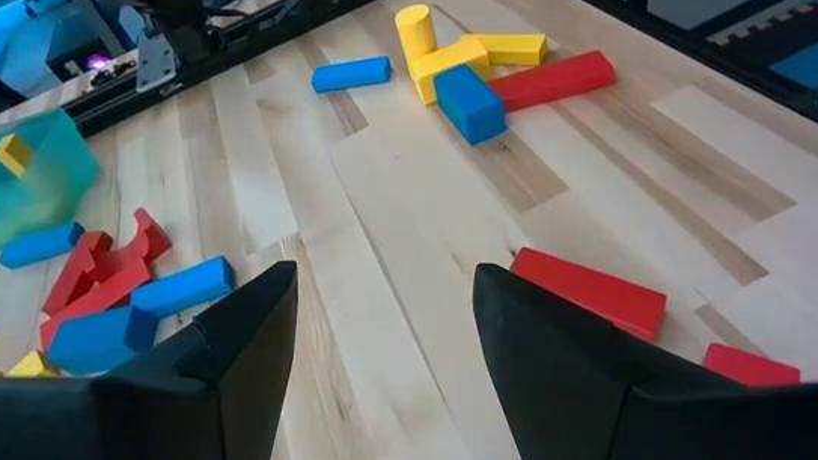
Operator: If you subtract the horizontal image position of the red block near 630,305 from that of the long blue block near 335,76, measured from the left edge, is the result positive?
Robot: No.
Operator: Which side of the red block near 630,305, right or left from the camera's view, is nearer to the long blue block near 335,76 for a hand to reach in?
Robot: Left.
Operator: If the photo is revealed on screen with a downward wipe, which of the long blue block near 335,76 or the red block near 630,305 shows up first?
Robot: The long blue block.
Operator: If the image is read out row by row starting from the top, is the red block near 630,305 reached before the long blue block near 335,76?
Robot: No.
